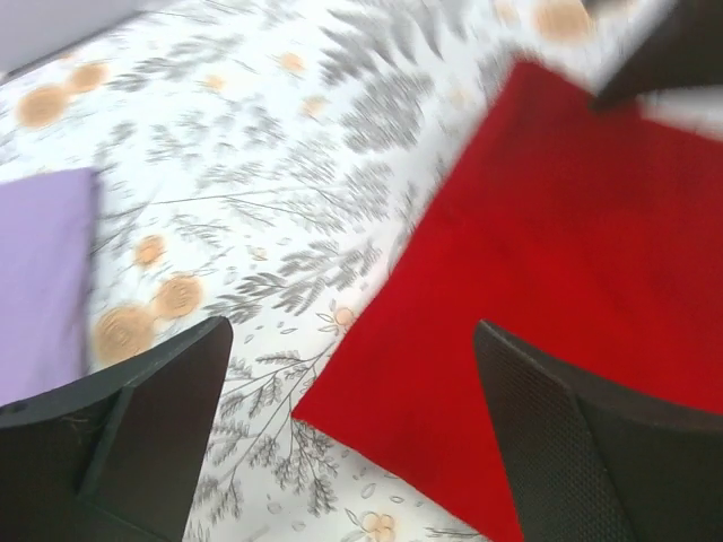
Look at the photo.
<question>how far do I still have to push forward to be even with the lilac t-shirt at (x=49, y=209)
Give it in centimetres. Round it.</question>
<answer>Approx. 13 centimetres</answer>
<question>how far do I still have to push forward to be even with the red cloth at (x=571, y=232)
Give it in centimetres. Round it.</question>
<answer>Approx. 10 centimetres</answer>
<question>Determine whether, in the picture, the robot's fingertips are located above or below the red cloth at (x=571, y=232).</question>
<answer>Below</answer>
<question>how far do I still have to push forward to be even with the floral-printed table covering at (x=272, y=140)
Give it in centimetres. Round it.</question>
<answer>Approx. 18 centimetres</answer>
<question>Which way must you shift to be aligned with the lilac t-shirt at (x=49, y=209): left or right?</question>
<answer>Left</answer>
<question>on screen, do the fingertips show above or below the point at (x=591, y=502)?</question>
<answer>Above</answer>
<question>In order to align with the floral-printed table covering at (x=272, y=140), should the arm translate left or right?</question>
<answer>Left</answer>
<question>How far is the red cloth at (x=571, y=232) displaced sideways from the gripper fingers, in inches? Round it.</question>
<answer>Right by 5 inches</answer>
